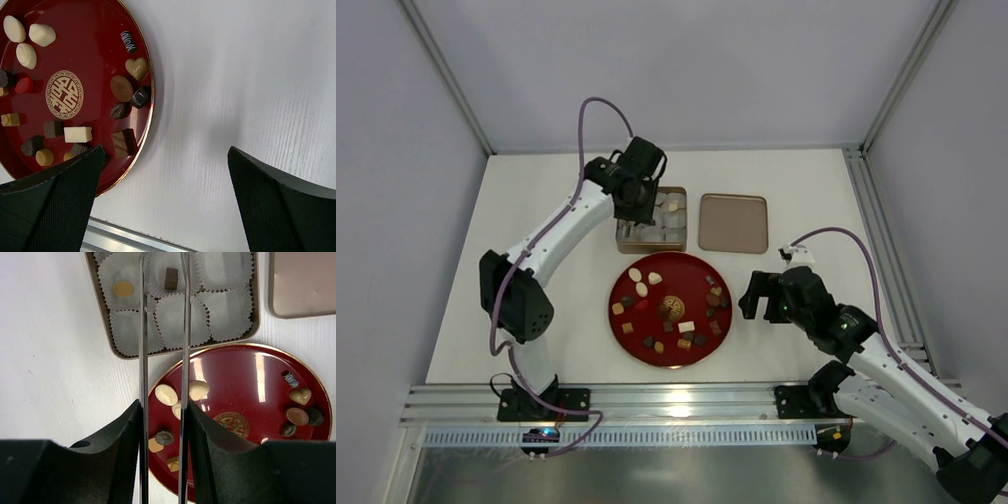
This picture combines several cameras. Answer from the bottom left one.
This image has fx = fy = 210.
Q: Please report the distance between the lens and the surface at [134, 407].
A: The surface at [134, 407] sits about 12.5 cm away.
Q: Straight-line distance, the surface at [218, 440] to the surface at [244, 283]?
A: roughly 23.2 cm
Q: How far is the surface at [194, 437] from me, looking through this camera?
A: 9.8 cm or so.
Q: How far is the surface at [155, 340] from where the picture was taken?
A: Approximately 27.8 cm.
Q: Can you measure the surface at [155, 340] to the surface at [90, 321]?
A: Roughly 10.4 cm in a straight line.
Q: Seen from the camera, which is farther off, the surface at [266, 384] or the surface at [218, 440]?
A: Farther: the surface at [266, 384]
